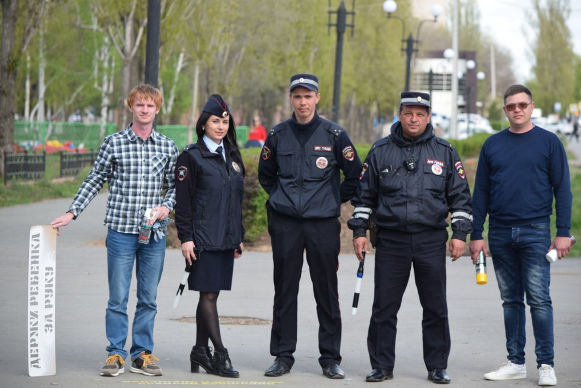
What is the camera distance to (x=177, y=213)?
5.80m

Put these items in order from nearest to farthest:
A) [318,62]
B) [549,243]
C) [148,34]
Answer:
[549,243]
[148,34]
[318,62]

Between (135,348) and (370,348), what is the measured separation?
64.4 inches

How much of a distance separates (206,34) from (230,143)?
31.2 meters

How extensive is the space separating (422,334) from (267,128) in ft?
207

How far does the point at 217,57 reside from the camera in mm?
47156

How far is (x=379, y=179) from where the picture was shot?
5863 mm

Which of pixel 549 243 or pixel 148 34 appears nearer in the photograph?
pixel 549 243

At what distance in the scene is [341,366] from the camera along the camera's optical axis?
249 inches

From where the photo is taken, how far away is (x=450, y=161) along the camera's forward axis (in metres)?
5.83

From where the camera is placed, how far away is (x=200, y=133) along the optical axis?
19.8 ft

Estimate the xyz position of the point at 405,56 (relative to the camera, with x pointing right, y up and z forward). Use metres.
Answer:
(8.46, 10.10, 63.09)

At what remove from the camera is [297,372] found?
6109 mm

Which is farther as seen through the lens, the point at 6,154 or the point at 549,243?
the point at 6,154

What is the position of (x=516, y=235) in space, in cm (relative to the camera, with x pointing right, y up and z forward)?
(153, -28, 581)

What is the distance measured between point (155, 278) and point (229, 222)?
25.3 inches

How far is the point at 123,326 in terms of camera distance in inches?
233

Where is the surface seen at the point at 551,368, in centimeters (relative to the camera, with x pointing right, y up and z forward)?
(177, -118, 582)

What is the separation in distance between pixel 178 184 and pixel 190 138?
34.3 meters

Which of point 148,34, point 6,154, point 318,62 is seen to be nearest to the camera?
point 148,34

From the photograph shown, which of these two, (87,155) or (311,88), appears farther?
(87,155)

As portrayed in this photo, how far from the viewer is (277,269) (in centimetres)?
613

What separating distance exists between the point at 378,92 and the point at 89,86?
17.8m
